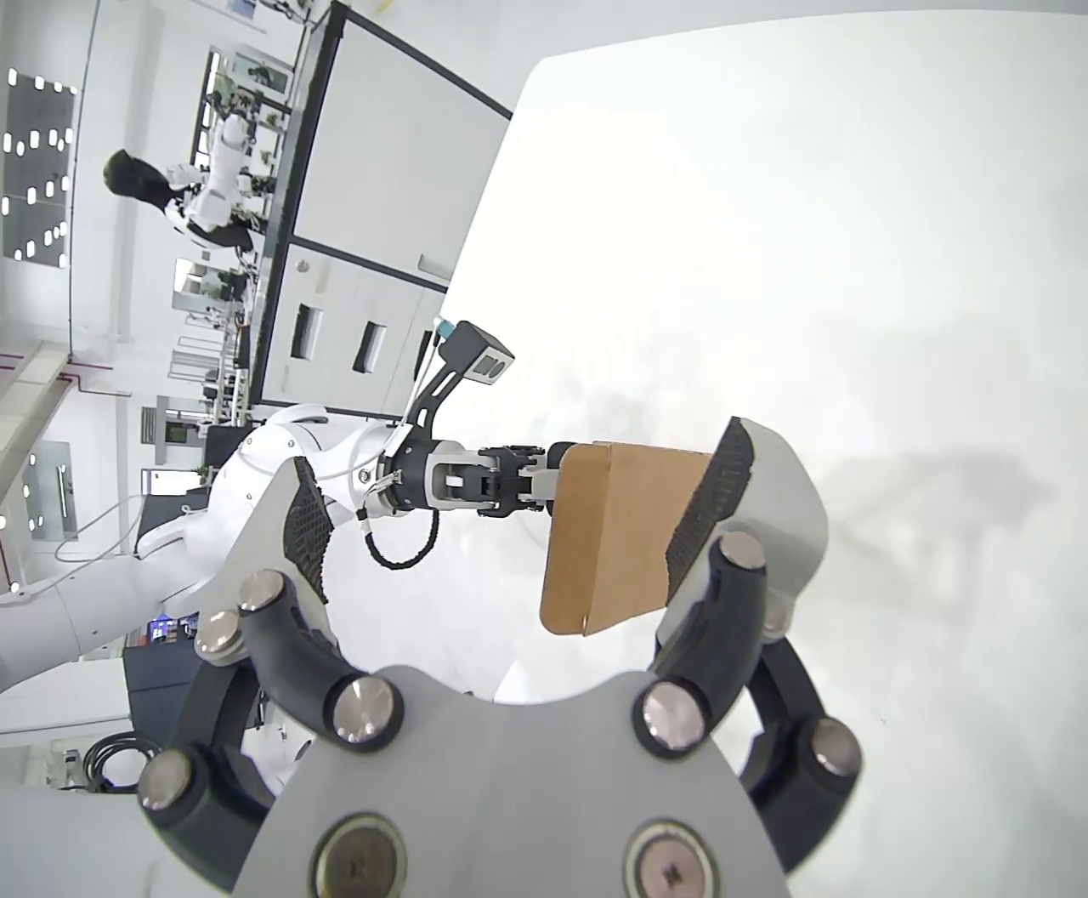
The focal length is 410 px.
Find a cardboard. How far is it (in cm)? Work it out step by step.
Position in the image: (621, 497)
Endpoints: (612, 625), (637, 445)
Apparent size = √((637 - 612)² + (625 - 445)²) = 182 px
Actual size ≈ 7.6 cm
Depth = focal length · actual size / apparent size = 410 · 7.6 / 182 = 17.1 cm
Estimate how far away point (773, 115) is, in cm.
26.8
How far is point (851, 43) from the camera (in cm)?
22.6
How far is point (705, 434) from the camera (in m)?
0.294
